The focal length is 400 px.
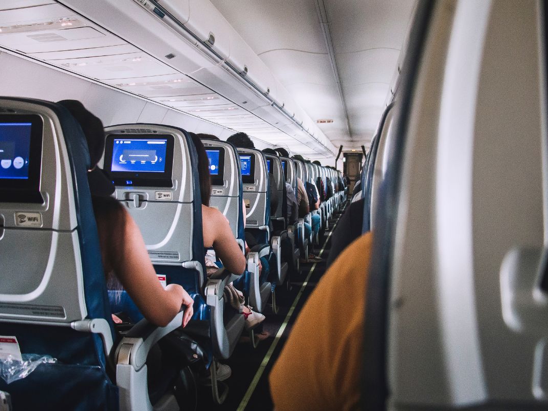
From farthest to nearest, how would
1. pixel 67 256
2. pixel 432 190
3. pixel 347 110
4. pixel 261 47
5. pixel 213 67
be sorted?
1. pixel 347 110
2. pixel 261 47
3. pixel 213 67
4. pixel 67 256
5. pixel 432 190

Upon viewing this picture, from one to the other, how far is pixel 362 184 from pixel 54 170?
181 centimetres

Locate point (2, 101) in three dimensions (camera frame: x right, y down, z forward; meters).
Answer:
(-0.91, -0.35, 1.34)

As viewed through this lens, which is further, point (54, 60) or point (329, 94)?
point (329, 94)

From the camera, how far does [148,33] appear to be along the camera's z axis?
13.7ft

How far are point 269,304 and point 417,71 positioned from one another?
4.90 metres

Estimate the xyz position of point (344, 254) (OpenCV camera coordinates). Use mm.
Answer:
(123, 85, 692)

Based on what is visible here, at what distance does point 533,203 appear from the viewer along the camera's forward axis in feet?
1.56

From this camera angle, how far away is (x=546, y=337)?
47 cm

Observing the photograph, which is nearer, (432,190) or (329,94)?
(432,190)

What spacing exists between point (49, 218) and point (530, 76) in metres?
1.38

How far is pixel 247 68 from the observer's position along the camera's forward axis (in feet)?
22.5

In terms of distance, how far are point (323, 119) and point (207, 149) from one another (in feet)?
45.6

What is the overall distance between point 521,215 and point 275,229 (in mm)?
5245

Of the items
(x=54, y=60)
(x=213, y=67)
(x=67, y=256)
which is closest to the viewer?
(x=67, y=256)

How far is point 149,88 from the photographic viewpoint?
6763 millimetres

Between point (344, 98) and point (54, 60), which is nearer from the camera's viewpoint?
point (54, 60)

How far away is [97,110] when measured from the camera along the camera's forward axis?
683cm

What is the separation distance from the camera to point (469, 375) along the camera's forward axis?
48 cm

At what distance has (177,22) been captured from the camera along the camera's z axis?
14.0 ft

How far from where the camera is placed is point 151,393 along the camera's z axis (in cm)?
180

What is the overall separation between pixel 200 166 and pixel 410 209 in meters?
2.23

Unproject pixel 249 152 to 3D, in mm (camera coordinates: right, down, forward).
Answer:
(-280, -598, 4516)
